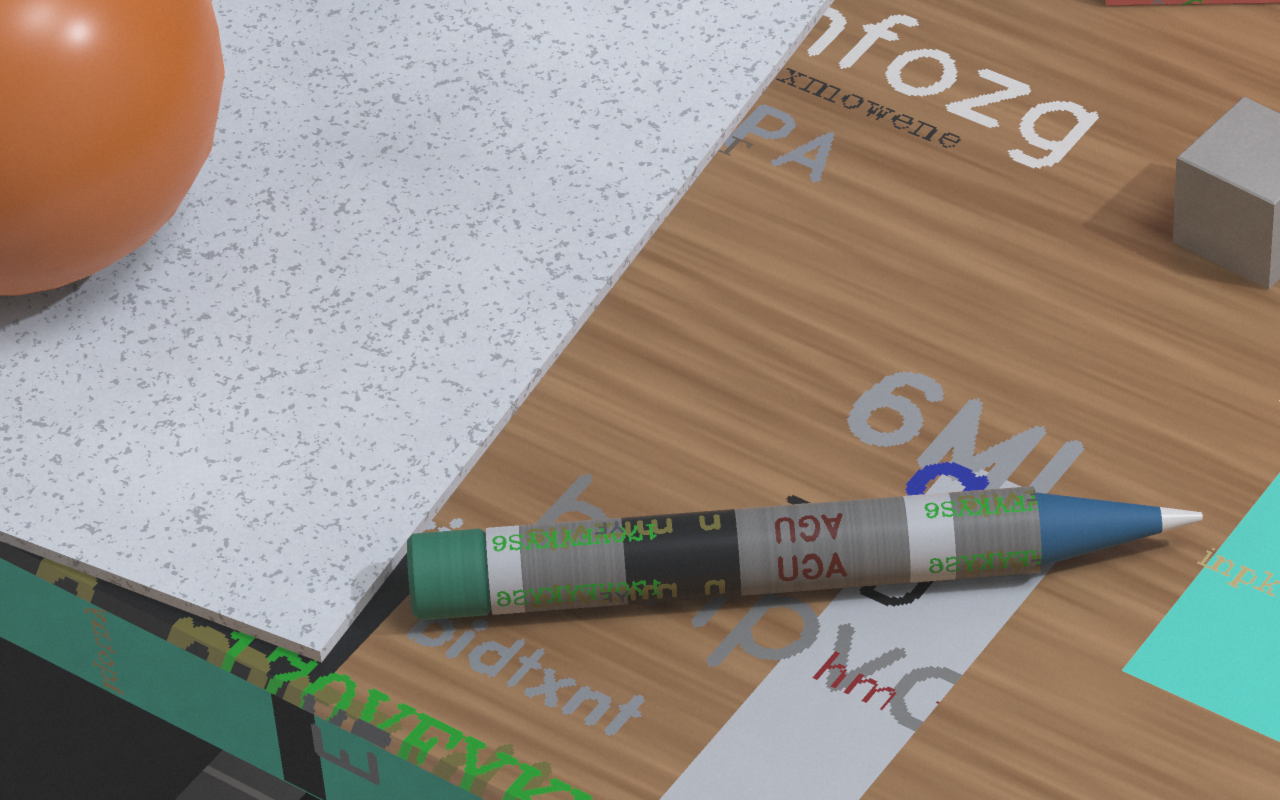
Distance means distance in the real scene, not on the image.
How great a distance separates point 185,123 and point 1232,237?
0.634 feet

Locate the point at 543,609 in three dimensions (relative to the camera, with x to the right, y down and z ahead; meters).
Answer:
(-0.017, 0.036, 0.792)

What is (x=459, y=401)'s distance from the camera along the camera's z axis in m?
0.83

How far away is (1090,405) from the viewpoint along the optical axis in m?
0.83

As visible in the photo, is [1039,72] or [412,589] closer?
[412,589]

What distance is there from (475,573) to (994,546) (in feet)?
0.29

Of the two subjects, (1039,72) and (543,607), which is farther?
(1039,72)

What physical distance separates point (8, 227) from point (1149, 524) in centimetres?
20.9

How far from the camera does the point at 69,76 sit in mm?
807

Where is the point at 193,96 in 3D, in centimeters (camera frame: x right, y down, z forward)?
(-8.1, -5.5, 82.8)

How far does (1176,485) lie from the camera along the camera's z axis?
0.81 m

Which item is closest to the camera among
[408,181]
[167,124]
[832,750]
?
[832,750]

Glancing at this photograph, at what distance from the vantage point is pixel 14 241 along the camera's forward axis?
32.21 inches

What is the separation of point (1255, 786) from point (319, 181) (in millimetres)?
227

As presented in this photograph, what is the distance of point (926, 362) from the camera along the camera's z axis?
2.746 feet

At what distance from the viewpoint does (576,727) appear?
77.7cm

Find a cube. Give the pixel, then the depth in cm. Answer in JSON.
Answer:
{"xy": [1233, 193], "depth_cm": 83.7}

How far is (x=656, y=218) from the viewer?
86.4cm
